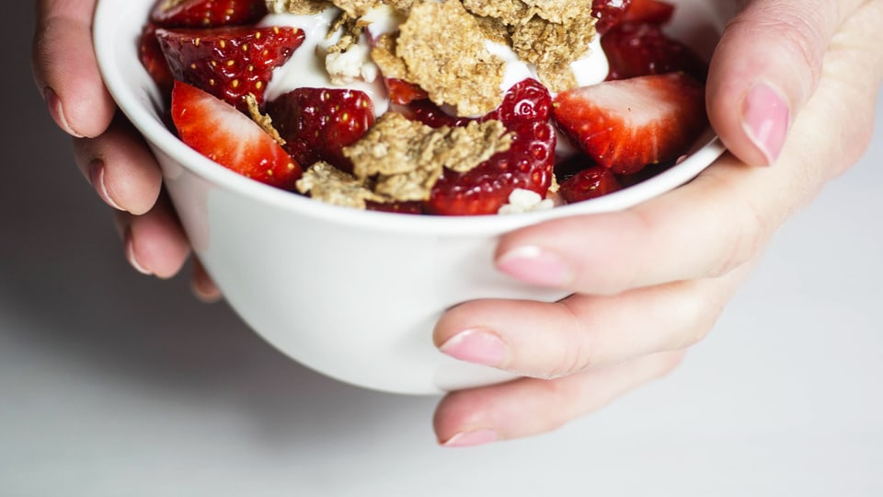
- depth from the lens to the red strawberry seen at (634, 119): 28.1 centimeters.
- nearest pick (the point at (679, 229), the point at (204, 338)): The point at (679, 229).
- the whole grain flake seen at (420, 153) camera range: 26.0 centimeters.
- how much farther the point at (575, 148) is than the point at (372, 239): 4.5 centimeters.
